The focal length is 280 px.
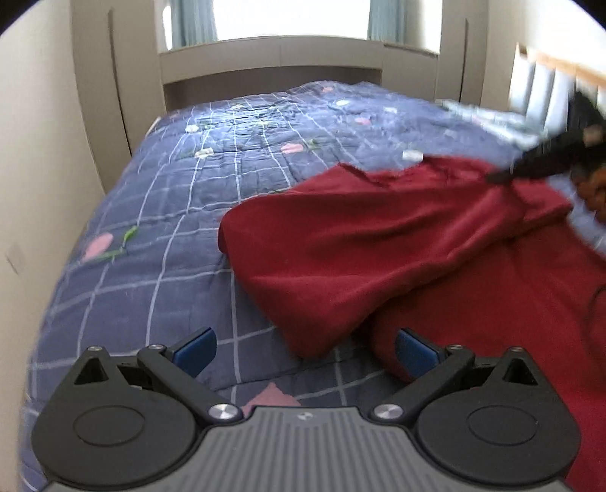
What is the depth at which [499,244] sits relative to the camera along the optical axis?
22.1 cm

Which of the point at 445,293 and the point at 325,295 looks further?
the point at 445,293

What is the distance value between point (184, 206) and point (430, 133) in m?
0.537

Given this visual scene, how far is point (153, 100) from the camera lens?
125.3cm

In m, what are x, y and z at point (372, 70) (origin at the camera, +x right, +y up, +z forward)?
(0.445, 1.299, 1.551)

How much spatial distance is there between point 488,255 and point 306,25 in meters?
2.273

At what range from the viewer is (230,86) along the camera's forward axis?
152.1cm

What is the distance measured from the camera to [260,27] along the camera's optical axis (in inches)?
59.72

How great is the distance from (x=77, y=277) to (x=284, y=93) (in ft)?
3.680

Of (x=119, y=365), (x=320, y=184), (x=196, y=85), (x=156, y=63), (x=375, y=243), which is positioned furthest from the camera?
(x=196, y=85)

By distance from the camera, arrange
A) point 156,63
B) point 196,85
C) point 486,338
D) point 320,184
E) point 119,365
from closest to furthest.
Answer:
1. point 119,365
2. point 486,338
3. point 320,184
4. point 156,63
5. point 196,85

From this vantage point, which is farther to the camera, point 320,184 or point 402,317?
point 320,184

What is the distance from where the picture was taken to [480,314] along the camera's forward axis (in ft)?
0.570

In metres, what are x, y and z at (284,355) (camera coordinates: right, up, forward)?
(-0.014, -0.058, 0.168)

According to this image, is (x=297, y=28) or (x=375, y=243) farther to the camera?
(x=297, y=28)

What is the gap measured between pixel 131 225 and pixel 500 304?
0.381 meters

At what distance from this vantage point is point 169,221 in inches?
11.27

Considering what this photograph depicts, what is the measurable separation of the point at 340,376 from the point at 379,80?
1.963 m

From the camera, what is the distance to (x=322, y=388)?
0.150 m

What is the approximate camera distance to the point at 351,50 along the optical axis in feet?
4.517

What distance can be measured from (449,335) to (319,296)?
0.288 ft

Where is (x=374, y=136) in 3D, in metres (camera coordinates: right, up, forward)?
(0.142, 0.266, 0.541)

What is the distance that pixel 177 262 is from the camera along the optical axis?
23.4 cm
